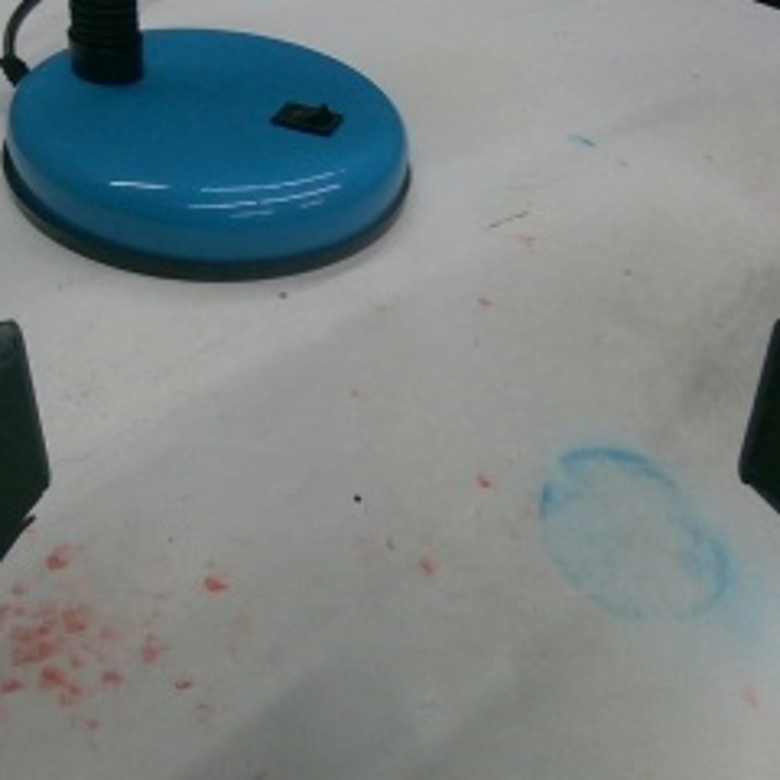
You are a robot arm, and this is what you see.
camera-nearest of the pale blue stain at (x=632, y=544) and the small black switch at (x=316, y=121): The pale blue stain
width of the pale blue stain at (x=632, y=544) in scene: 4.5 cm
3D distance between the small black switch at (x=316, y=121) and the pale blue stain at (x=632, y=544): 16.9 cm
